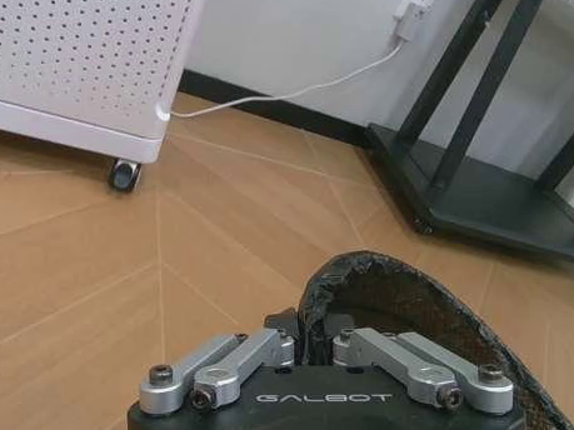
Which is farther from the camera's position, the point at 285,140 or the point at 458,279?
the point at 285,140

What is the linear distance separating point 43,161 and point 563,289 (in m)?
1.156

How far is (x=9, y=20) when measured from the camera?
23.38 inches

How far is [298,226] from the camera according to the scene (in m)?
0.911

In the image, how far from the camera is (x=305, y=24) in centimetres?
116.8

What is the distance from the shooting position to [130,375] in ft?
1.696

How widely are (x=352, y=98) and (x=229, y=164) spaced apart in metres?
0.476

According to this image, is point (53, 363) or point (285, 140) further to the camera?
point (285, 140)

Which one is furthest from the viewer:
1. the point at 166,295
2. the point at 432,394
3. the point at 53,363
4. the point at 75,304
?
the point at 166,295

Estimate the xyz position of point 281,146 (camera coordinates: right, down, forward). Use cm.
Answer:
(-1.2, -16.3, 117.8)

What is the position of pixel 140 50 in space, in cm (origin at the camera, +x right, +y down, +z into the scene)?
(-19.5, -21.9, 65.2)

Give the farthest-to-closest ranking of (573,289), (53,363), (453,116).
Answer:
(453,116)
(573,289)
(53,363)

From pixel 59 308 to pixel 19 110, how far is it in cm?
29.0

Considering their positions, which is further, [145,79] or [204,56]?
[204,56]

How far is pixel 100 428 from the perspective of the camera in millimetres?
459

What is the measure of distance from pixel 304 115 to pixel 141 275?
30.75 inches

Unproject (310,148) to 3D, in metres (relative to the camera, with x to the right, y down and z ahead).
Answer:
(0.060, -0.169, 1.250)

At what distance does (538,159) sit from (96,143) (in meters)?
1.402

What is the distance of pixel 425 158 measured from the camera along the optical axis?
127.4 cm

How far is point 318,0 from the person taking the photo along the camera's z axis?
3.743ft

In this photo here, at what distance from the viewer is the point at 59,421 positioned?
44.9 cm

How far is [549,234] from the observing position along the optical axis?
3.929 feet

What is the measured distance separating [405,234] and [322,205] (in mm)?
202
